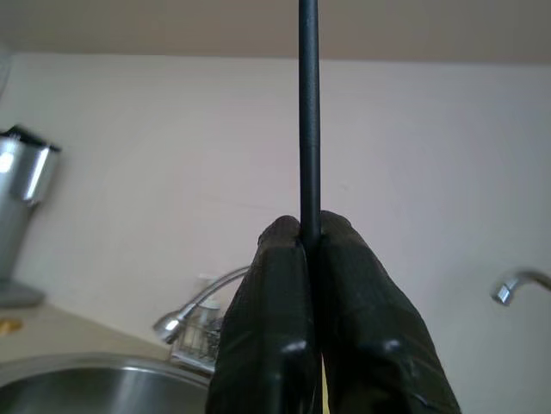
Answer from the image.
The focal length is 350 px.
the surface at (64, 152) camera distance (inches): 38.3
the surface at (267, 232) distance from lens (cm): 8.9
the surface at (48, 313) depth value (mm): 834
